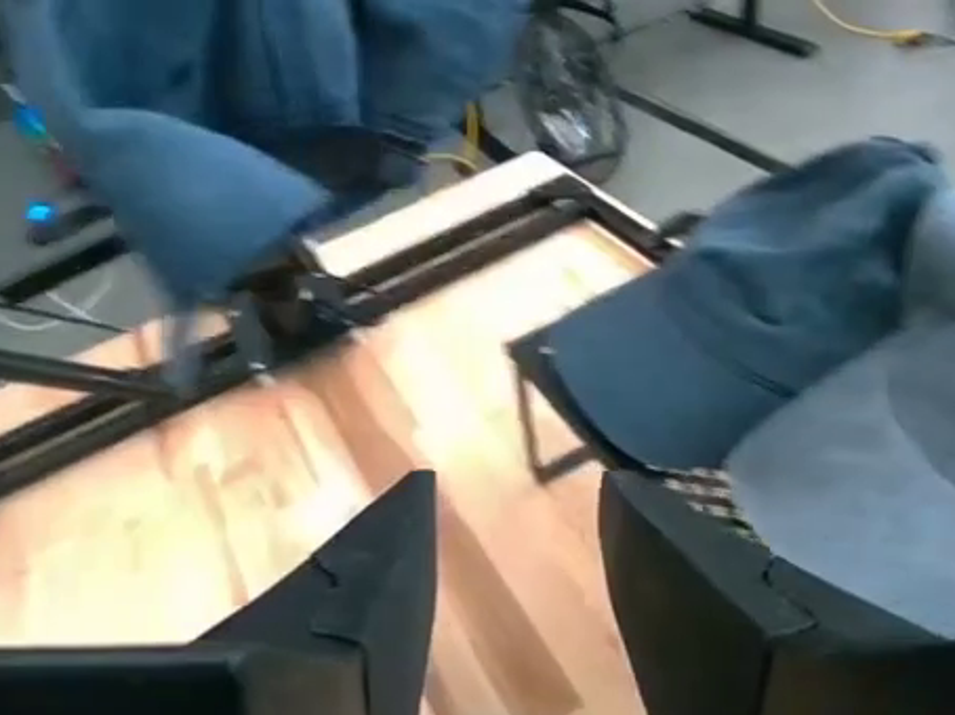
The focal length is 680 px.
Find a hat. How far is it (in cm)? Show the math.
Pixel: (699, 345)
Edge pixels: (593, 426), (941, 175)
Apparent span = √((941 - 593)² + (426 - 175)²) = 429 px
Actual span ≈ 21.7 cm
Distance = focal length · actual span / apparent span = 680 · 21.7 / 429 = 34.4 cm
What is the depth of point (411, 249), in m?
0.823
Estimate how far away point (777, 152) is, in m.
2.418
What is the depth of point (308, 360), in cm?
73.3
